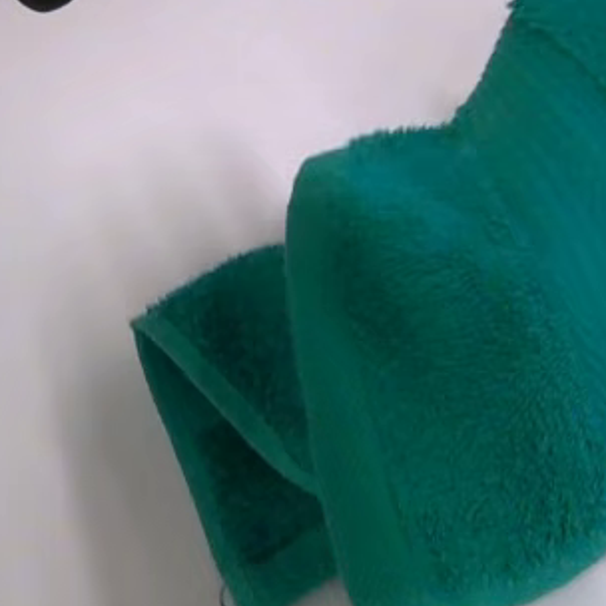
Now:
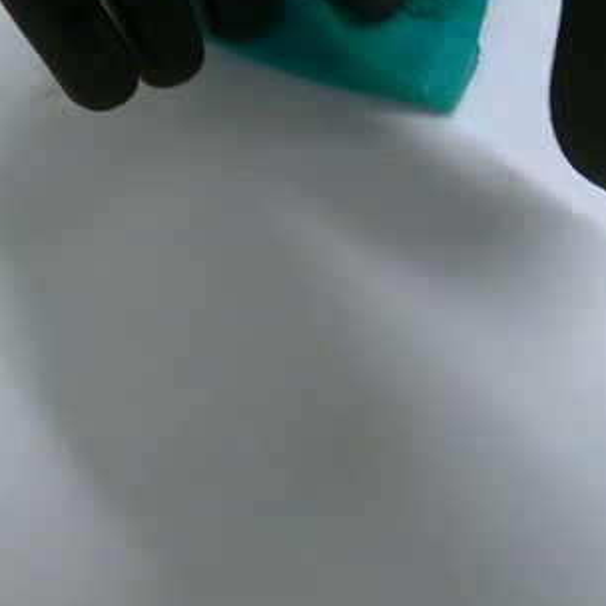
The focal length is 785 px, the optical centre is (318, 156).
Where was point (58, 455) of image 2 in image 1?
out of view
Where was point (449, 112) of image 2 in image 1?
out of view
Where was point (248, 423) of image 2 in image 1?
out of view
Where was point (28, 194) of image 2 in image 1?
out of view
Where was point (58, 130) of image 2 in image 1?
out of view
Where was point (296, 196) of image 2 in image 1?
out of view
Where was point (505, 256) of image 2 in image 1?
out of view
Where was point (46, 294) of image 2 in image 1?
out of view
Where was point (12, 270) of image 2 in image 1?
out of view
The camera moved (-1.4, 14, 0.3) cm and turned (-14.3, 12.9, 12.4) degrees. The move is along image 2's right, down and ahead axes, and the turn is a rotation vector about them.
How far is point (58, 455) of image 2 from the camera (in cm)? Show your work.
Match in image 1: out of view, so can't triangulate
Depth ~ 14.1 cm
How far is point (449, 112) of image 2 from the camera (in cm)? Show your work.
Match in image 1: out of view, so can't triangulate
Depth ~ 16.0 cm
